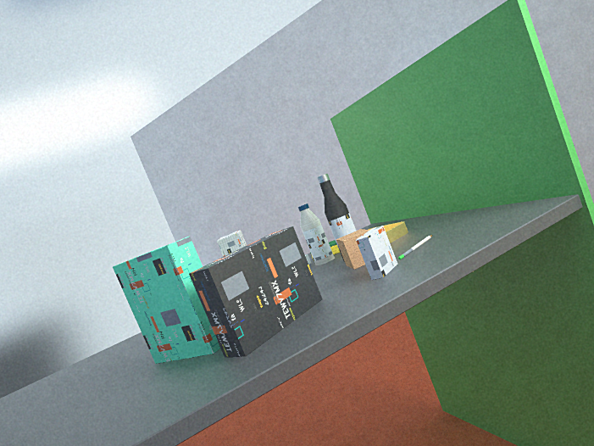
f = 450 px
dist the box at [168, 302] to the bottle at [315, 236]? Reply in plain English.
Looks like 1.7ft.
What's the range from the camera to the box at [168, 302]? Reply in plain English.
Looks like 2.8ft.
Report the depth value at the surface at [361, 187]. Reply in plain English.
The depth is 5.4ft.
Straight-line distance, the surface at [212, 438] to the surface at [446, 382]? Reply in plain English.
Close to 4.2ft.
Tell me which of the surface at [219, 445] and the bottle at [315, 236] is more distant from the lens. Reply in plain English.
It would be the surface at [219, 445].
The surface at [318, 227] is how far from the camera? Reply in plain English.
Looks like 4.1ft.
